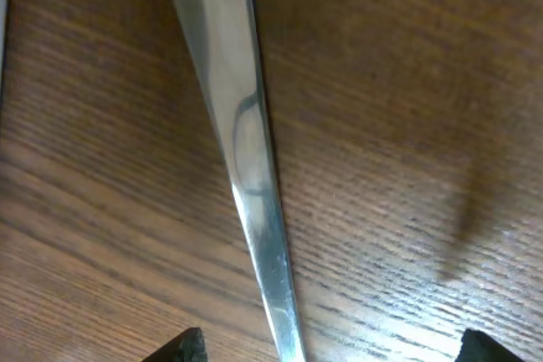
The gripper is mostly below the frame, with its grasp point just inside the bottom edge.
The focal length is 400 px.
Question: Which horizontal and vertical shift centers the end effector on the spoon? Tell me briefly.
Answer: 29 mm to the left and 75 mm up, roughly.

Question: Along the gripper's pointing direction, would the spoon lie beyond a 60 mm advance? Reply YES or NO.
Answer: NO

